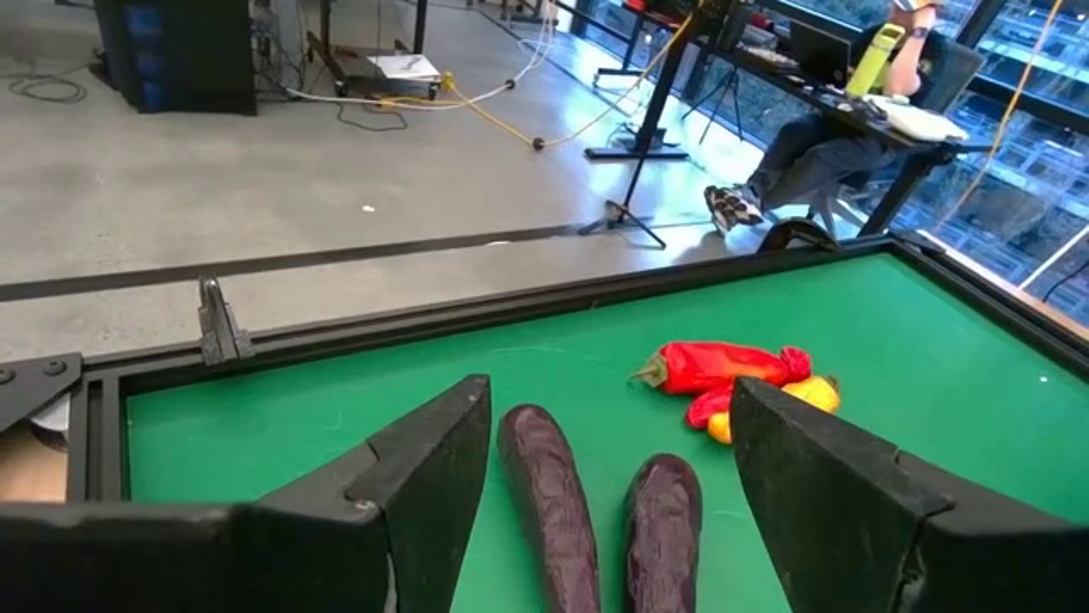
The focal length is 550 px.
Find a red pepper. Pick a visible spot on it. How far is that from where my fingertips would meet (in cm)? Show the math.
Where the fingertips would meet: at (600, 408), depth: about 11.0 cm
Red pepper: at (689, 366), depth: about 40.1 cm
Ahead = object depth - fingertip depth = 40.1 - 11.0 = 29.1 cm
Right of the fingertips: about 9.2 cm
Down from the fingertips: about 2.1 cm
Distance = sqrt(ahead^2 + right^2 + down^2) = sqrt(29.1^2 + 9.2^2 + 2.1^2) = 30.6 cm
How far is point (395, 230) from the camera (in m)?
1.855
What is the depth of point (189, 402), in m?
0.317
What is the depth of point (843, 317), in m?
0.561
